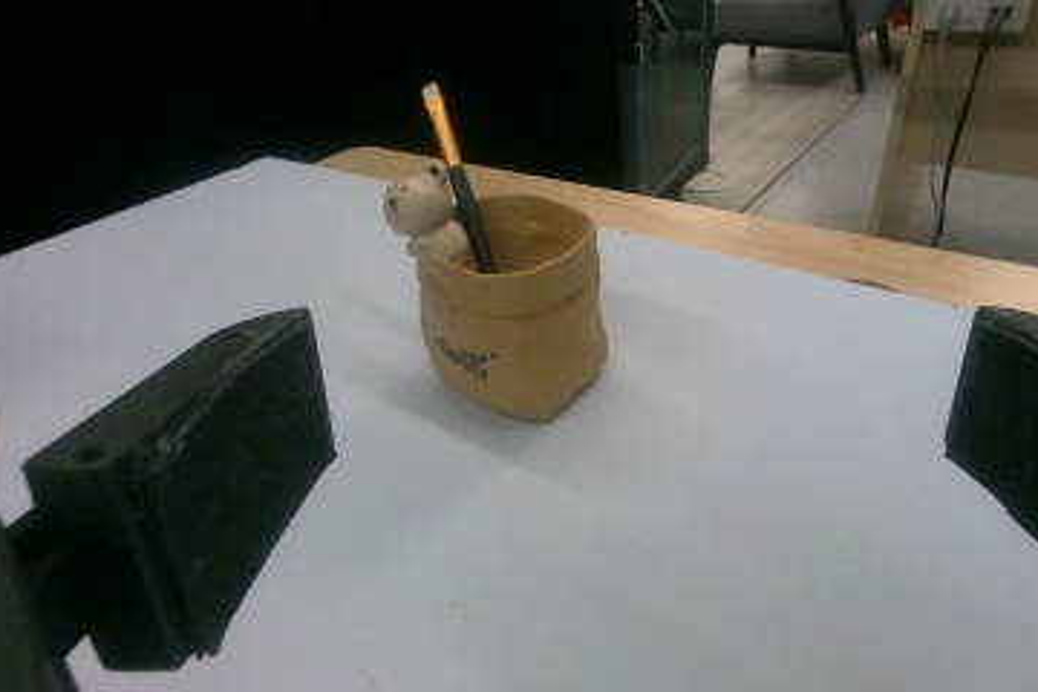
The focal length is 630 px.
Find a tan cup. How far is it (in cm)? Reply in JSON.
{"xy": [511, 324], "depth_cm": 24.5}
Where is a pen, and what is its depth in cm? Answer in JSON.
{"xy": [468, 209], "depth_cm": 25.8}
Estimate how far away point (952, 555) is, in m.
0.210
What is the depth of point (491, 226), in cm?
29.3
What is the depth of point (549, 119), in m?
1.437
